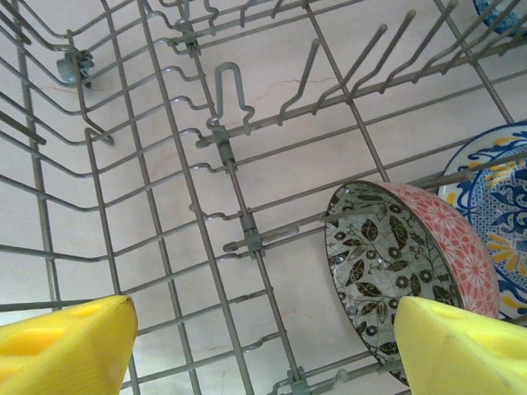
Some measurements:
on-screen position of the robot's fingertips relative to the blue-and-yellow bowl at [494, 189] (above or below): below
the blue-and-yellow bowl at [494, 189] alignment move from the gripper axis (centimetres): right by 16.1, then down by 2.4
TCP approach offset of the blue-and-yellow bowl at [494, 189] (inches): 5.4
